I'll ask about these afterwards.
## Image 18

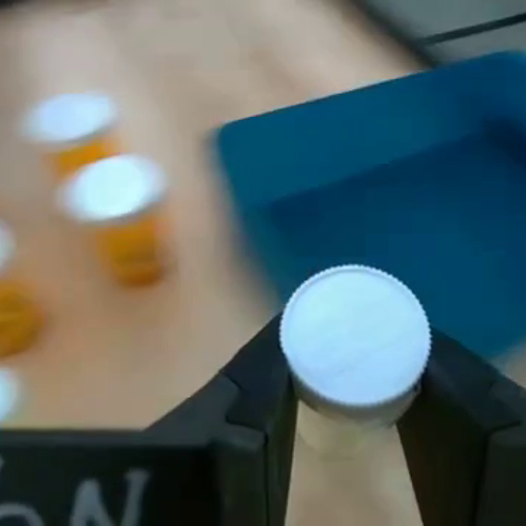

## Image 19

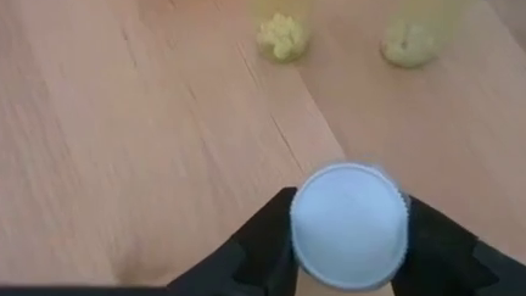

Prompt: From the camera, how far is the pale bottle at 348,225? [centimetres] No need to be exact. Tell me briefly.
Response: It's about 8 cm away.

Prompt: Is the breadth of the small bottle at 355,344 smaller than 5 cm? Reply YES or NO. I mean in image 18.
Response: YES

